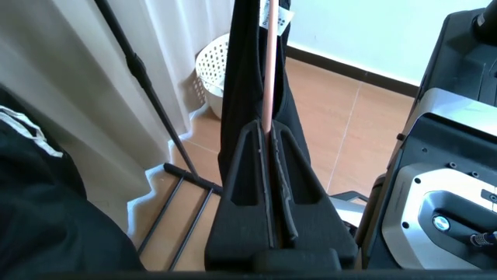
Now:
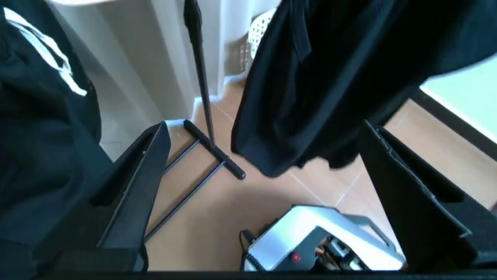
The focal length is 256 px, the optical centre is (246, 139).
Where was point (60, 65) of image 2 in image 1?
[34, 134]
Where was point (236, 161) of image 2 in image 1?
hidden
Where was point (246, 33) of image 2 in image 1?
[194, 70]
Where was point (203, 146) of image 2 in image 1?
[188, 182]
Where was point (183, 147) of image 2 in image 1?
[170, 189]
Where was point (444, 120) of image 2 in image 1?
[391, 88]
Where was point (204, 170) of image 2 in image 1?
[197, 203]
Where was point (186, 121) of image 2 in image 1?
[166, 164]
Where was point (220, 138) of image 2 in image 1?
[202, 170]
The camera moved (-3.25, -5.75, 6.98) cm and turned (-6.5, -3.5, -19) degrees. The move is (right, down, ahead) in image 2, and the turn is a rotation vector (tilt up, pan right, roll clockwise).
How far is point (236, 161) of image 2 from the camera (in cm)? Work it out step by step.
Same point in image 1: hidden, so can't triangulate
Estimated depth ≈ 123.3 cm
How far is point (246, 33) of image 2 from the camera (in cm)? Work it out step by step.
Same point in image 1: (194, 70)
Lens distortion: small
With the camera's turn undone = (194, 70) rotated by (6.5, 3.5, 19) degrees = (239, 28)
Disparity in x = 239 − 246 = -7 px, too small to triangulate
Estimated depth ≈ 113.5 cm
